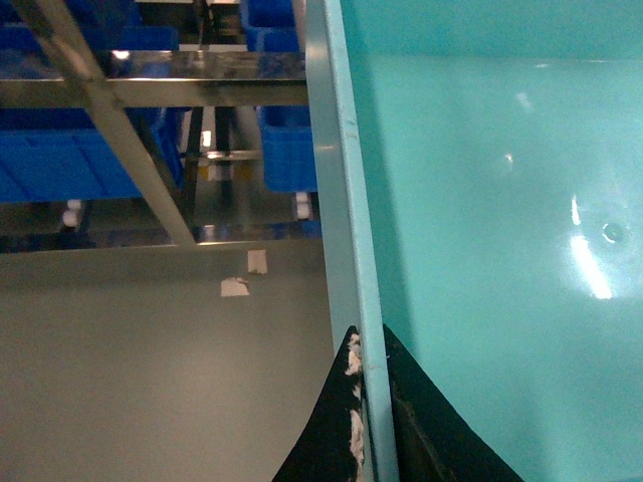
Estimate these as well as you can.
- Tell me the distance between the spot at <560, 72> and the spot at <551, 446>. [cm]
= 20.0
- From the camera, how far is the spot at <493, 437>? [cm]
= 16.7
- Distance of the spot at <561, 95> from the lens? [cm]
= 22.8
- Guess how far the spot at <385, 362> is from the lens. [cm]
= 7.9
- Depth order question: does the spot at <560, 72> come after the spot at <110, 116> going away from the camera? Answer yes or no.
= no
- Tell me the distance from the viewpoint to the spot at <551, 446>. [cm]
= 16.9
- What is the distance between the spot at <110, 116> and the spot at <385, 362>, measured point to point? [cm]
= 42.9
